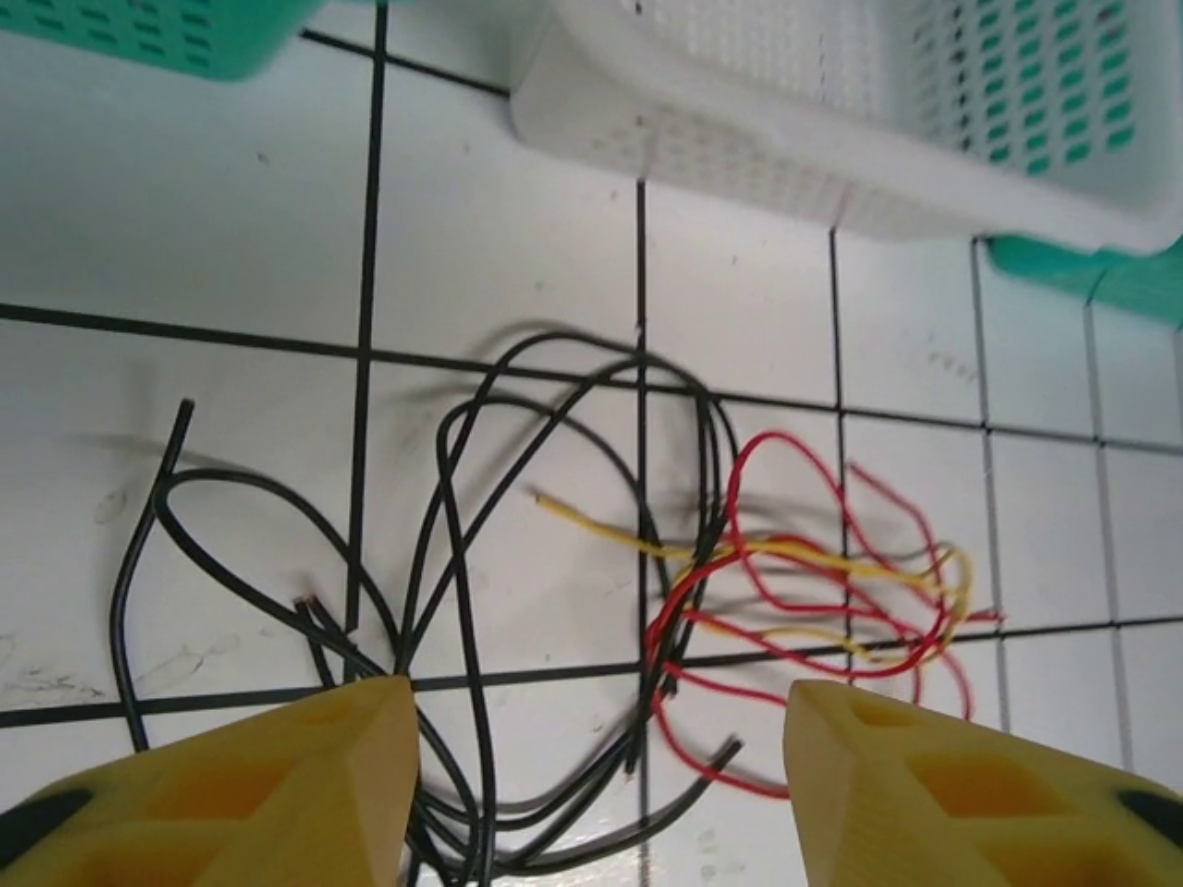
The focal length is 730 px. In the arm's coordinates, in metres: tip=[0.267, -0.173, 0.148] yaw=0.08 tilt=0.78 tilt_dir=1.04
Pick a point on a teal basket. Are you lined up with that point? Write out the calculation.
Teal basket: pixel (207, 37)
Where the gripper would land if lowered vertically: (363, 628)
Gap right in the image ≈ -0.053 m
Gap up in the image ≈ 0.147 m
Image right, in the arm's axes = (cos(yaw), sin(yaw)) = (cos(0.08), sin(0.08)) = (0.997, 0.080)
Image up, in the arm's axes = (-sin(yaw), cos(yaw)) = (-0.080, 0.997)
Move = gap right × image right + gap up × image up = -0.053 × (0.997, 0.080) + 0.147 × (-0.080, 0.997) = (-0.065, 0.142) m
Goal = tip + move = (0.267, -0.173) + (-0.065, 0.142) = (0.202, -0.031) m
Length of the move = √((-0.065)² + 0.142²) = 0.156 m
Lined up (within 0.02 m)? 0.156 ≥ 0.02, so no
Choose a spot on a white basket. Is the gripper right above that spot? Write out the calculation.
White basket: pixel (853, 124)
Where the gripper would land if lowered vertically: (363, 628)
Gap right in the image ≈ 0.089 m
Gap up in the image ≈ 0.127 m
Image right, in the arm's axes = (cos(yaw), sin(yaw)) = (cos(0.08), sin(0.08)) = (0.997, 0.080)
Image up, in the arm's axes = (-sin(yaw), cos(yaw)) = (-0.080, 0.997)
Move = gap right × image right + gap up × image up = 0.089 × (0.997, 0.080) + 0.127 × (-0.080, 0.997) = (0.079, 0.134) m
Goal = tip + move = (0.267, -0.173) + (0.079, 0.134) = (0.346, -0.039) m
Length of the move = √(0.079² + 0.134²) = 0.156 m
Lined up (within 0.02 m)? 0.156 ≥ 0.02, so no
